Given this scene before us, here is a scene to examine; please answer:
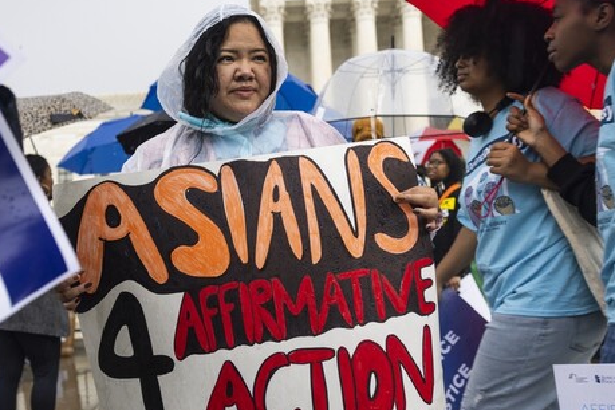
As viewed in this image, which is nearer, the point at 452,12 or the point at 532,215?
the point at 532,215

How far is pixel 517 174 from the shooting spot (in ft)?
7.77

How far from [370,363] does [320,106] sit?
5.35 meters

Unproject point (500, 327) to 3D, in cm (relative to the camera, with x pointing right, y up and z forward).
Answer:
(56, -36, 243)

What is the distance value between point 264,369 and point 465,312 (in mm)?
1495

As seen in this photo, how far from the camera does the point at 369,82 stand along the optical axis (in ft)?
23.3

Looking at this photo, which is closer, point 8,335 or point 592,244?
point 592,244

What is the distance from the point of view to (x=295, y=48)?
48.5 metres

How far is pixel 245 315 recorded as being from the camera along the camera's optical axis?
6.48 feet

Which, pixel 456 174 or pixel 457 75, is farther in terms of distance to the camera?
pixel 456 174

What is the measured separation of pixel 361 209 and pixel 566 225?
653 millimetres

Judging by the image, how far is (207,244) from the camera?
2.00 meters

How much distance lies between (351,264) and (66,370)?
20.1ft

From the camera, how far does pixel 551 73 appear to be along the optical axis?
105 inches

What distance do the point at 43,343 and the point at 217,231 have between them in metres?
2.54

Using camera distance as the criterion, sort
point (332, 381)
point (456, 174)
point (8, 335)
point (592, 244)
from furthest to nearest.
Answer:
point (456, 174) → point (8, 335) → point (592, 244) → point (332, 381)

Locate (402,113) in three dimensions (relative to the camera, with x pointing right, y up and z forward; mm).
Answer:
(789, 763, 6993)

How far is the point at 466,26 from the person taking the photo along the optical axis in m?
2.73

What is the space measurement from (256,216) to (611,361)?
881 millimetres

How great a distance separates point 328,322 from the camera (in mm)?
1998

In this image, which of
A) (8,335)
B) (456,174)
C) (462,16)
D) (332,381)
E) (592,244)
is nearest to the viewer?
(332,381)

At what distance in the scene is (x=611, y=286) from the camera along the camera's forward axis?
1.96 meters

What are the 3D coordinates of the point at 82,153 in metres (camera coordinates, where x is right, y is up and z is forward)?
(-2.52, 0.58, 9.22)
